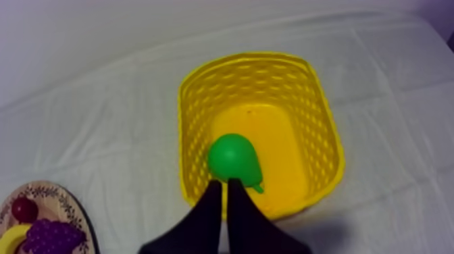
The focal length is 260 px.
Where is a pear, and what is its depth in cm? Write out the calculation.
Position in the image: (233, 159)
Opposite edges: (208, 150), (260, 167)
Size in the image = sqrt((260 - 208)^2 + (167 - 150)^2) = 55 px
Actual size: about 7.1 cm
Distance = focal length * actual size / size in the image = 260 * 7.1 / 55 = 33.6 cm
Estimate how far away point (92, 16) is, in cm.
41.9
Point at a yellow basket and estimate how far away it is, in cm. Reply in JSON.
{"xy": [257, 57], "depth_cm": 35.3}
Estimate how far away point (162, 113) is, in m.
0.436
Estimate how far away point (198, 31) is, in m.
0.513
